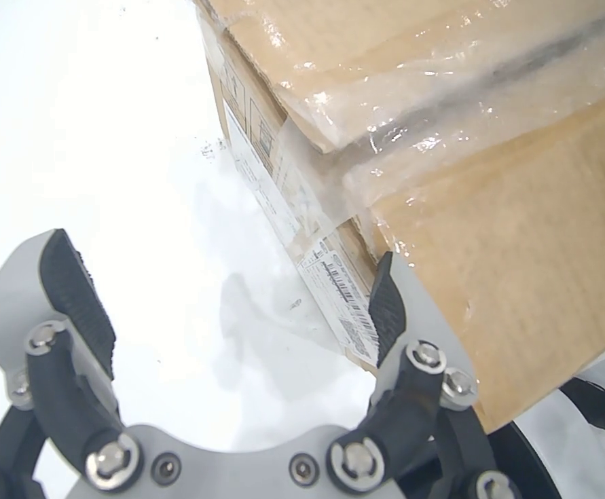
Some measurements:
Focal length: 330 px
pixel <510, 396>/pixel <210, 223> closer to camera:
pixel <510, 396>
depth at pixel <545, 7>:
16.8 cm
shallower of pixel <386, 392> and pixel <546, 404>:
pixel <386, 392>
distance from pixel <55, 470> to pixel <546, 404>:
76.2 cm
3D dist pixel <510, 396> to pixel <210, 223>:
24.1 cm
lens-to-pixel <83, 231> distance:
27.3 cm
